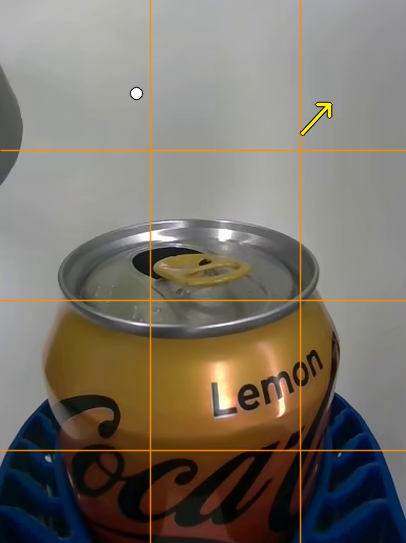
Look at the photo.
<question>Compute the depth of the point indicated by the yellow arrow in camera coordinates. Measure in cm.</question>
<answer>38.2</answer>
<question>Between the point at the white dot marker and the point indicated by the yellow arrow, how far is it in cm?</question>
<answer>18.0</answer>
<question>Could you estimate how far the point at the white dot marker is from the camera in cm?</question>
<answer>36.5</answer>
